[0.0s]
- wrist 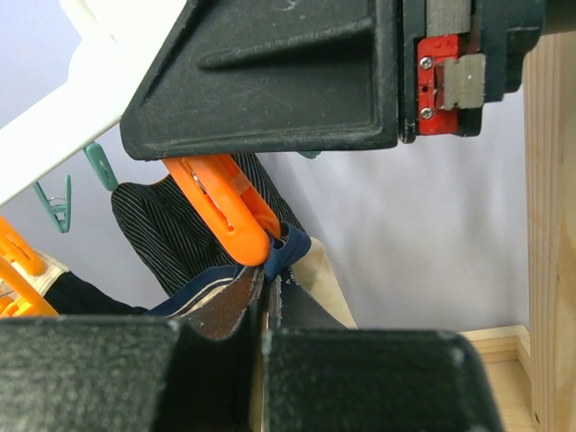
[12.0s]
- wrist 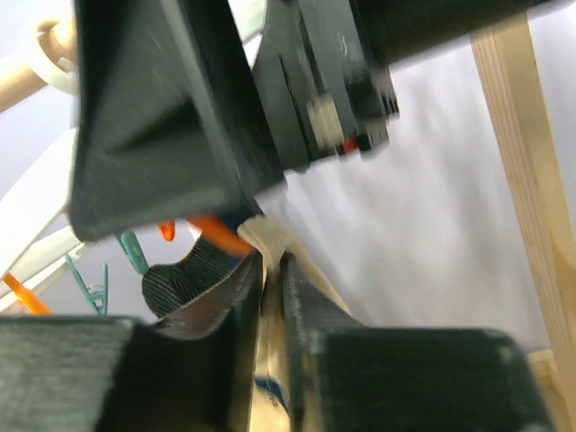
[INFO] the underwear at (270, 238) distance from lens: 14.5 cm.
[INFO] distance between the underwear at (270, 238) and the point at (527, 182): 20.2 cm.
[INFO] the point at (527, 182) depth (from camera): 24.2 cm.
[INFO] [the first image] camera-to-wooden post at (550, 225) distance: 23.9 cm.
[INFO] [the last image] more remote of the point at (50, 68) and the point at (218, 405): The point at (50, 68).
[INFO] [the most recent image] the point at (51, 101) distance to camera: 50.9 cm.
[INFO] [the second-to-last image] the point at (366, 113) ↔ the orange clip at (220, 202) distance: 5.3 cm.
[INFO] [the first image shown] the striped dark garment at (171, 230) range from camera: 42.3 cm.
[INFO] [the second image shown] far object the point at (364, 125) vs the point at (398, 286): The point at (398, 286).
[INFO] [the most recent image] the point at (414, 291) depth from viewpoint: 47.2 cm.
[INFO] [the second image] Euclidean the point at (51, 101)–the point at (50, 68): 31.0 cm.
